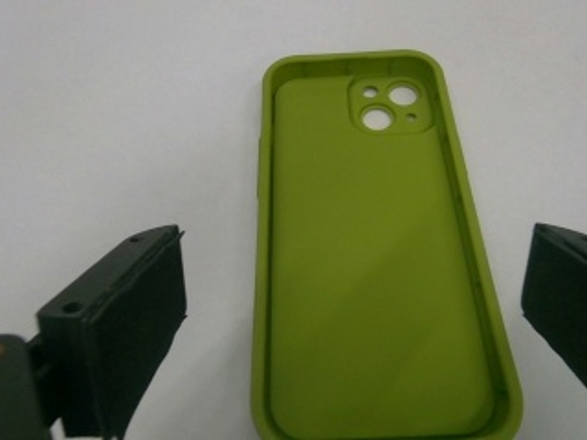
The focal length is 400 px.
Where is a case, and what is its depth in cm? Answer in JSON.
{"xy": [380, 275], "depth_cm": 13.8}
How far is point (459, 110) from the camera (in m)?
0.170
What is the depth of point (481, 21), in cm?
19.5
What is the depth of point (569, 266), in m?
0.078
